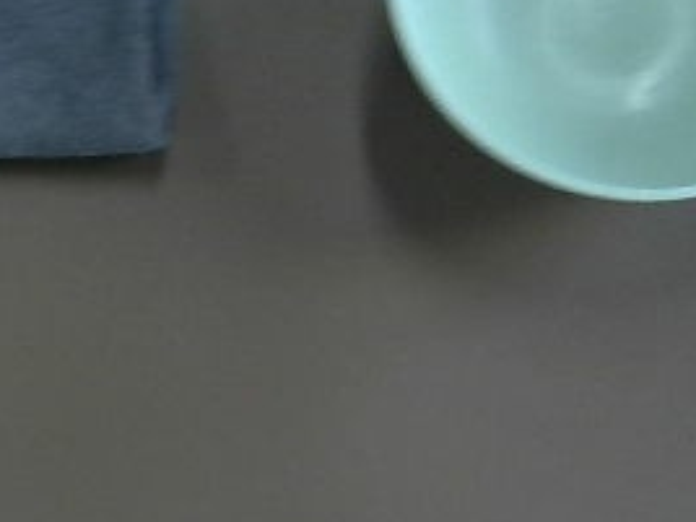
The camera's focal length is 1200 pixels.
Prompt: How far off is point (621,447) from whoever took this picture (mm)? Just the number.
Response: 378

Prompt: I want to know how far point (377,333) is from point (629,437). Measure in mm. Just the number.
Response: 83

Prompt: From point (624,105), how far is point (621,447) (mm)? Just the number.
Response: 105

